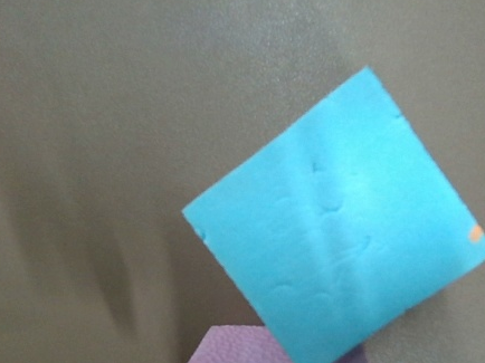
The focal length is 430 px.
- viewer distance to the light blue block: 11 cm.
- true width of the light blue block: 6 cm.
